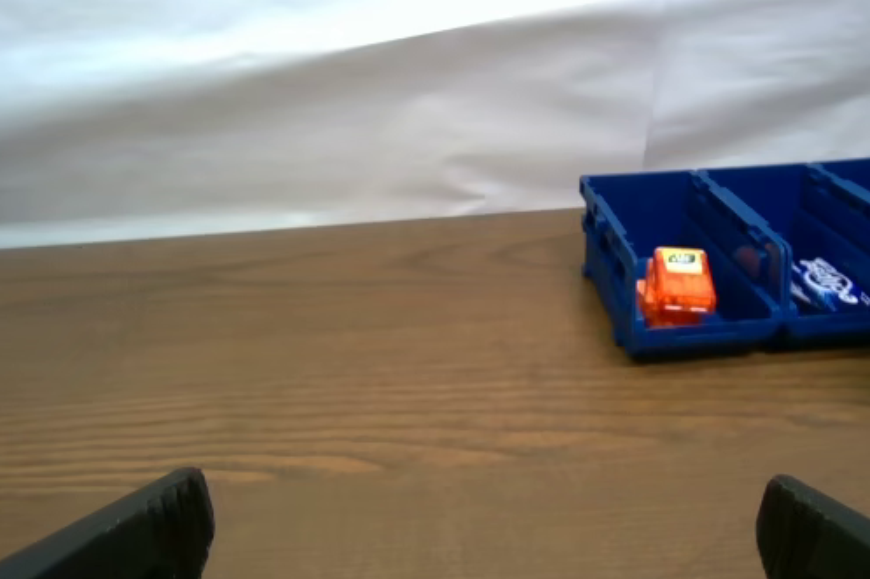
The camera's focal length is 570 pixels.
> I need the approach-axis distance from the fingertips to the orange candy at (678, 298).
29 cm.
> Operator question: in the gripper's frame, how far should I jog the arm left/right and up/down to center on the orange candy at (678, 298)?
Right 12 cm, then down 10 cm.
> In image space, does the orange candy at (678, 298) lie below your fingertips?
No.
